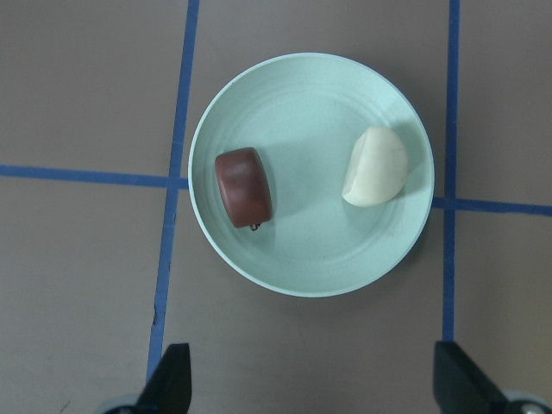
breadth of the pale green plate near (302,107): 19.7 centimetres.
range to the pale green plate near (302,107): 34.9 centimetres.
